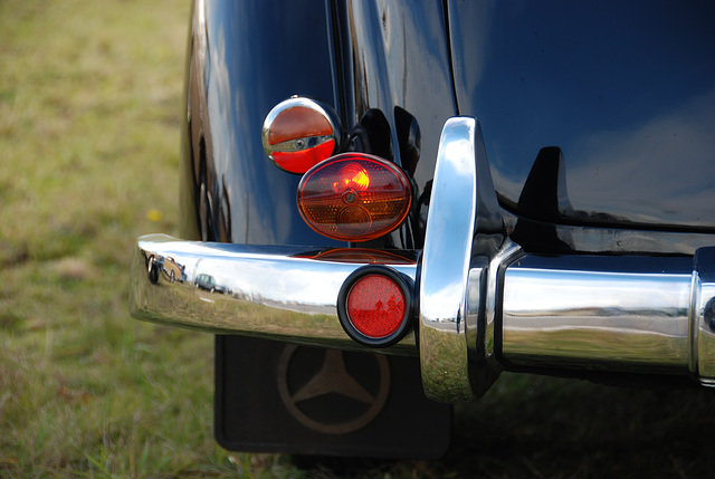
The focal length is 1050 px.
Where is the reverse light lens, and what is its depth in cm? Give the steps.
Pixel: (354, 197)
Edge pixels: (297, 199), (411, 195)
Apparent size = √((411 − 297)² + (199 − 195)²) = 114 px
True size ≈ 11.0 cm
Distance = focal length × true size ÷ apparent size = 1050 × 11.0 ÷ 114 = 101.3 cm
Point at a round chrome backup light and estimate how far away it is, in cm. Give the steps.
Pixel: (301, 134)
Edge pixels: (264, 149), (337, 118)
Apparent size = √((337 − 264)² + (149 − 118)²) = 79 px
True size ≈ 8.0 cm
Distance = focal length × true size ÷ apparent size = 1050 × 8.0 ÷ 79 = 106.3 cm
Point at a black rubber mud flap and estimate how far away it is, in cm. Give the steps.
Pixel: (324, 403)
Edge pixels: (217, 385), (449, 421)
Apparent size = √((449 − 217)² + (421 − 385)²) = 235 px
True size ≈ 28.3 cm
Distance = focal length × true size ÷ apparent size = 1050 × 28.3 ÷ 235 = 126.4 cm
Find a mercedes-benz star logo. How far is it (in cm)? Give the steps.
Pixel: (332, 385)
Edge pixels: (278, 379), (387, 398)
Apparent size = √((387 − 278)² + (398 − 379)²) = 111 px
True size ≈ 13.2 cm
Distance = focal length × true size ÷ apparent size = 1050 × 13.2 ÷ 111 = 124.9 cm
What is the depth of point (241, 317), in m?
1.011
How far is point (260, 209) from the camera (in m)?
1.083
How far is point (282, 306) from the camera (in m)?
0.990
